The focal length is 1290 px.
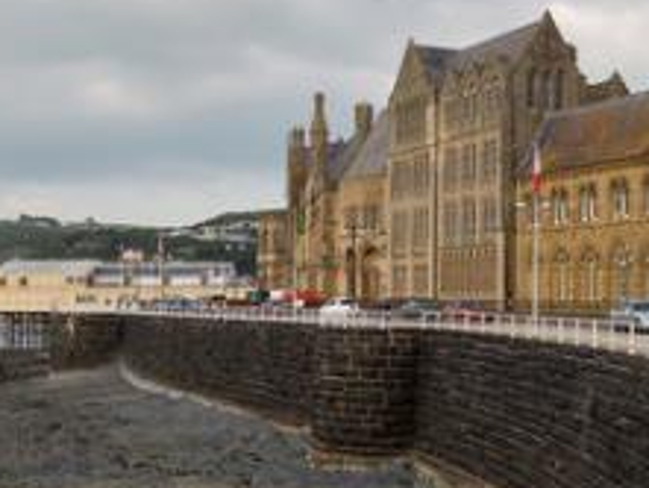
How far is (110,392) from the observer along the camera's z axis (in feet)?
170

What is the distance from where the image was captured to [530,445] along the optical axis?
889 inches

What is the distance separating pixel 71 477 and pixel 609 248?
37187 mm

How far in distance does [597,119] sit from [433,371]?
39358 millimetres

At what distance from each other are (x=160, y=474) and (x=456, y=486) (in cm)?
719

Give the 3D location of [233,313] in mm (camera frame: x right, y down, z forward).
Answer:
(-3589, 2708, 51046)

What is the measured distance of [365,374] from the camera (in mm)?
30426

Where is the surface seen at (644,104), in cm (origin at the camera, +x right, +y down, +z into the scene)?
(1565, -682, 6260)

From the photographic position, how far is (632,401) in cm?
1797

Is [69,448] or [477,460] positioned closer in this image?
[477,460]

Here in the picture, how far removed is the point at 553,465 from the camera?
2109 centimetres

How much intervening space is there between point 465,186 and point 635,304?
2875cm

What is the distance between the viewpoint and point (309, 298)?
70.5 metres

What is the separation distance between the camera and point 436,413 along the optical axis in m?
28.8

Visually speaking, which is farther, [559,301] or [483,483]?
[559,301]

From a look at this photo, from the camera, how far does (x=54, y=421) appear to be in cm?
4111

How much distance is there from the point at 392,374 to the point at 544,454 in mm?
8865

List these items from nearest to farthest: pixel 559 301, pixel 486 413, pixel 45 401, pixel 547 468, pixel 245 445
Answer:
pixel 547 468
pixel 486 413
pixel 245 445
pixel 45 401
pixel 559 301

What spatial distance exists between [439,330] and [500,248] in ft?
130

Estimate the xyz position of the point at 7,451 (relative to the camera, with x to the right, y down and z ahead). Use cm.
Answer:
(-844, 550, 3466)

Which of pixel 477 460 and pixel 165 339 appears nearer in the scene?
pixel 477 460

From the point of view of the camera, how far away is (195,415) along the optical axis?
41.3 meters

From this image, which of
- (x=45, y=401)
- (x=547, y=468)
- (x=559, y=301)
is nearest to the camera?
(x=547, y=468)
